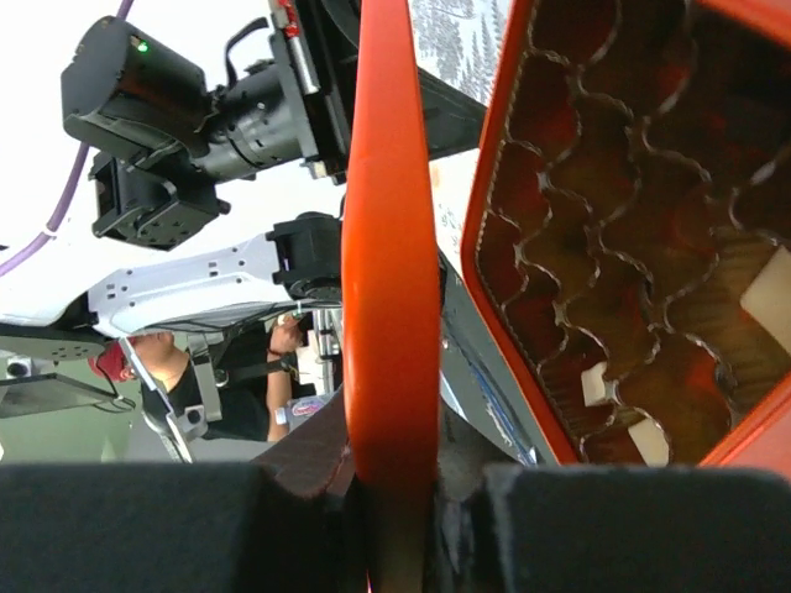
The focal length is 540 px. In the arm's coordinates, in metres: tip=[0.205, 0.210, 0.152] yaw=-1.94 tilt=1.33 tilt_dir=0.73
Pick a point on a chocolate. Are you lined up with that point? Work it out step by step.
Chocolate: at (785, 297)
Where the gripper would land if it went straight down: (783, 310)
Offset right in the picture ≈ -0.001 m
Offset up in the picture ≈ 0.004 m
Picture right, in the arm's axes = (cos(yaw), sin(yaw)) = (cos(-1.94), sin(-1.94)) = (-0.361, -0.933)
Picture up, in the arm's axes = (-sin(yaw), cos(yaw)) = (0.933, -0.361)
Move = offset right × picture right + offset up × picture up = -0.001 × (-0.361, -0.933) + 0.004 × (0.933, -0.361) = (0.004, -0.001) m
Target = tip + move = (0.205, 0.210) + (0.004, -0.001) = (0.209, 0.209) m
Length of the move = √(0.004² + (-0.001)²) = 0.004 m
Lined up (within 0.02 m)? 0.004 < 0.02, so yes
